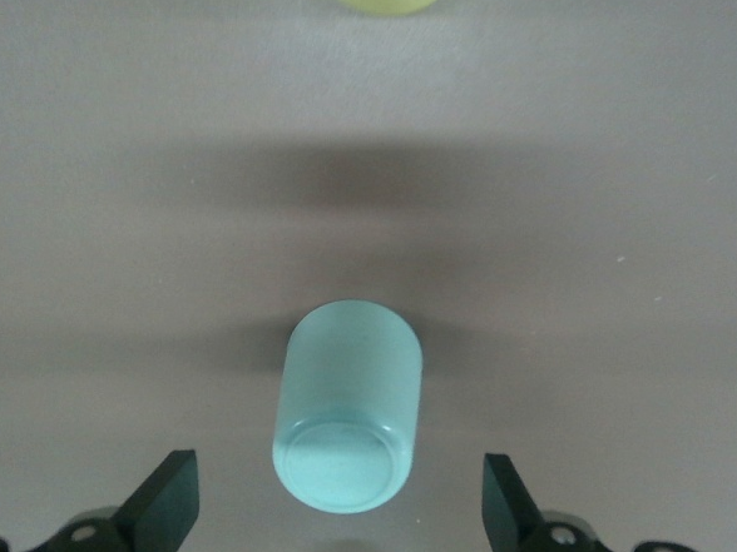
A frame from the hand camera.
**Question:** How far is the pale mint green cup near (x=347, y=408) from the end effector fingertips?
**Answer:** About 2.8 centimeters.

